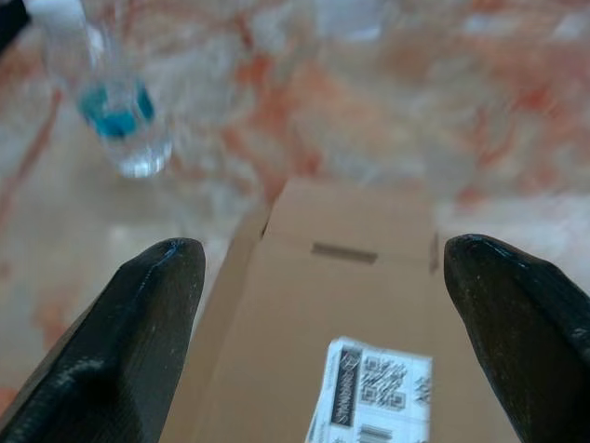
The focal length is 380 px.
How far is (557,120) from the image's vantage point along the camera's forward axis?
0.30 meters

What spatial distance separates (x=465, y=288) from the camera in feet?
0.30

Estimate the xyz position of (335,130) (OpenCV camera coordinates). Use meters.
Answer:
(0.035, -0.079, 0.331)

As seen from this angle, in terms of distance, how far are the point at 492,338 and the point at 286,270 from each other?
0.17 metres

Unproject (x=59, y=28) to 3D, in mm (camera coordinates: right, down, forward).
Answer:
(-147, -120, 237)

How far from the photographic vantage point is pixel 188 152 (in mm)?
341

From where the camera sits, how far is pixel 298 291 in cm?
23.4

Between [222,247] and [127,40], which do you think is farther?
[127,40]

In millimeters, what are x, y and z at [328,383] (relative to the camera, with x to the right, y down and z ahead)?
(18, 85, 199)

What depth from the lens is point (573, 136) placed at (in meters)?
0.29

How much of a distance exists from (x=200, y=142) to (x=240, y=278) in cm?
15.9

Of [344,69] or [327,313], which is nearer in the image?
[327,313]

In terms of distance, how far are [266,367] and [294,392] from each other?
0.066ft

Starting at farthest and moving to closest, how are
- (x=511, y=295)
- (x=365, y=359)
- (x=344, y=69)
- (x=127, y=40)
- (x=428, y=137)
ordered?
(x=127, y=40) > (x=344, y=69) > (x=428, y=137) > (x=365, y=359) > (x=511, y=295)

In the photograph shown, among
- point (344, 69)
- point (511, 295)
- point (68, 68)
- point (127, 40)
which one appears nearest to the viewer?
point (511, 295)

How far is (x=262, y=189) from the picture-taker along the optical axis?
0.30 metres

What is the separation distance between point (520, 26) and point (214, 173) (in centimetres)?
35.1

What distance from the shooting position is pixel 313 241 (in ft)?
0.85

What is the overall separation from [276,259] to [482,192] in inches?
6.04

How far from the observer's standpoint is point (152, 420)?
0.226ft

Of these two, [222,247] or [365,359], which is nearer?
[365,359]

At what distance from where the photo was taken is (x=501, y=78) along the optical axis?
345 mm

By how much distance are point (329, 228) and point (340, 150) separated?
8.1 cm
